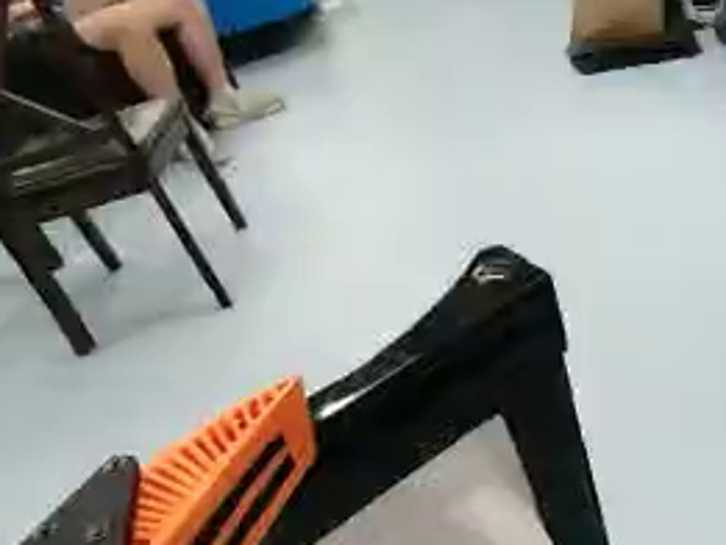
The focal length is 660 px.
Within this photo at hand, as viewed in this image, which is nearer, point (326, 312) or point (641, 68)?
point (326, 312)

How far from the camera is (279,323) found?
1.769 metres

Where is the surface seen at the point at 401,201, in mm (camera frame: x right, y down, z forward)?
(122, -216, 2089)

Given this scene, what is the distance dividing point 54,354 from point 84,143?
58.0 cm

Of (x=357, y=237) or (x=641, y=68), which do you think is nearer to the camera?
(x=357, y=237)

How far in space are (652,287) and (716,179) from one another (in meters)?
0.486

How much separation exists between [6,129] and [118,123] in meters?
0.278

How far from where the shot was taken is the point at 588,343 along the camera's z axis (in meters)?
1.302

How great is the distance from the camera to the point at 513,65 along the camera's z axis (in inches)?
110.47

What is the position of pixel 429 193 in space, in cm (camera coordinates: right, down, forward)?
(20.5, -24.3, 207.9)

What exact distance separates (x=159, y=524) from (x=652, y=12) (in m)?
2.815

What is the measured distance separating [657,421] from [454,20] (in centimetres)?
308.5

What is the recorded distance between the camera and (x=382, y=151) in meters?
2.460

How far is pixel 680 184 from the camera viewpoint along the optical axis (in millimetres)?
1646

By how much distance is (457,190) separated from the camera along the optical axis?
6.678 ft

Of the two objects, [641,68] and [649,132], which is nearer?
[649,132]

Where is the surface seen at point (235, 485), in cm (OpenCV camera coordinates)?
(-2.5, 4.5, 15.8)

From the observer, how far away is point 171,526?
0.141 m

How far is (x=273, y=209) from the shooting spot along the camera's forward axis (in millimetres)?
2328

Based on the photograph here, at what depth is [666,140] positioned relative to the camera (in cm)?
187.0

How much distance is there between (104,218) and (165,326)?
913mm
